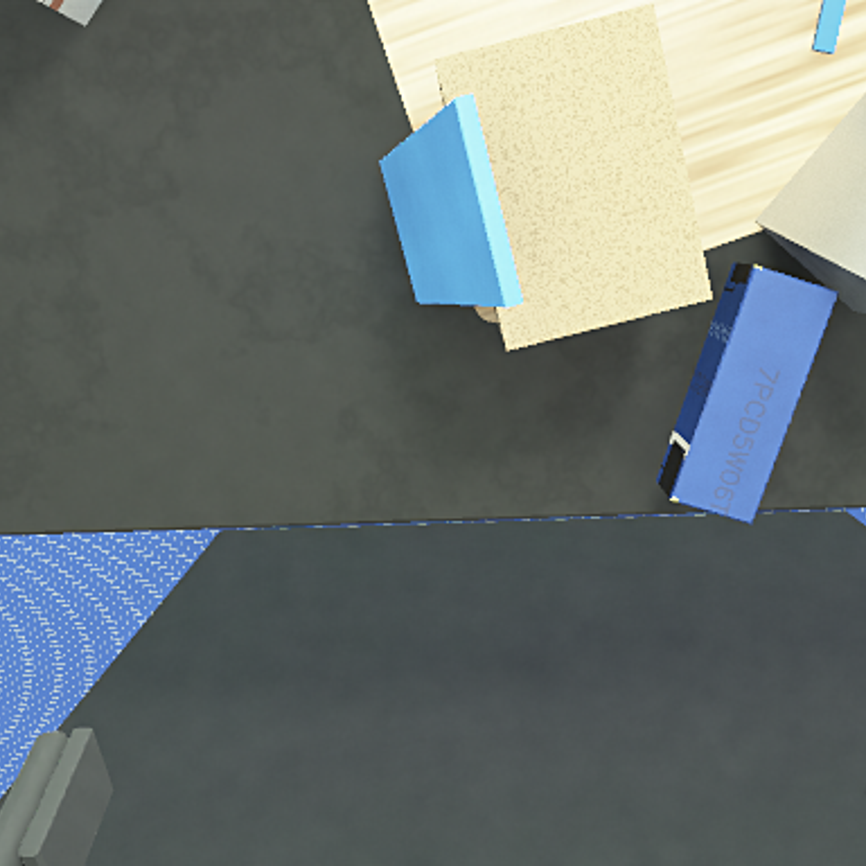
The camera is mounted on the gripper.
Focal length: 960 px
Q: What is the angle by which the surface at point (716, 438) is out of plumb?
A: approx. 90°
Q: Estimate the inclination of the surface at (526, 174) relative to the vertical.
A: approx. 90°
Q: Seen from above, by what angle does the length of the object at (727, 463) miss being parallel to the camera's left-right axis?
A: approx. 74°
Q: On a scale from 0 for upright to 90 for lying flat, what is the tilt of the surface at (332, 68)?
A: approx. 90°
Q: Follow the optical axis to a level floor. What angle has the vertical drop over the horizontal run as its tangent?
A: approx. 78°
